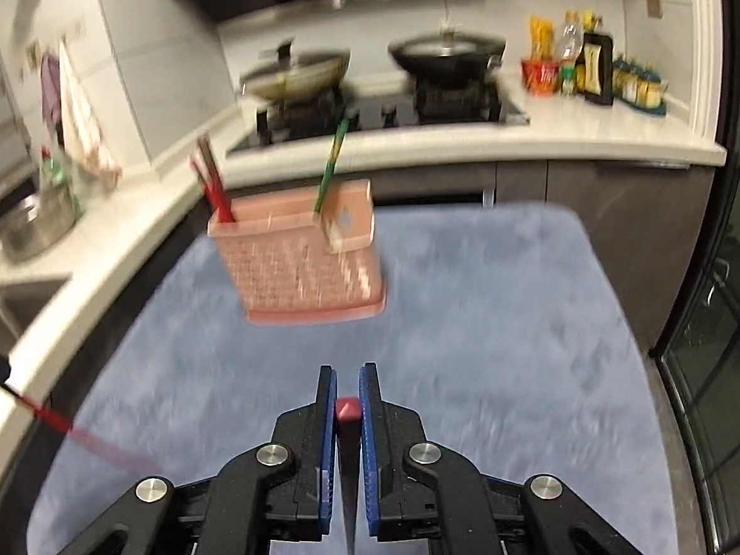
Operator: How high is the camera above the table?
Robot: 335 mm
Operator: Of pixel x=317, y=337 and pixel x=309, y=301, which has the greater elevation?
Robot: Pixel x=309, y=301
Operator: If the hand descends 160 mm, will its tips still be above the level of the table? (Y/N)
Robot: Y
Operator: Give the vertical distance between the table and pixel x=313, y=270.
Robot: 77 mm
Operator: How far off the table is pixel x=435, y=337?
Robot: 0 mm
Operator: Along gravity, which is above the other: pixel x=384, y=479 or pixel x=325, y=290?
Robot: Pixel x=384, y=479
